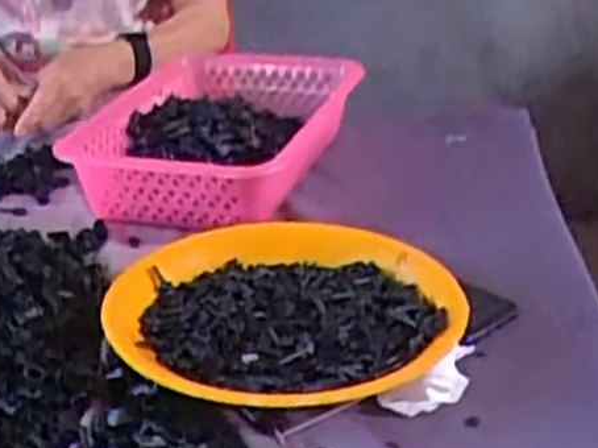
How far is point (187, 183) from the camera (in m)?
0.926
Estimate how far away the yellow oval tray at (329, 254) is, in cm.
69.1
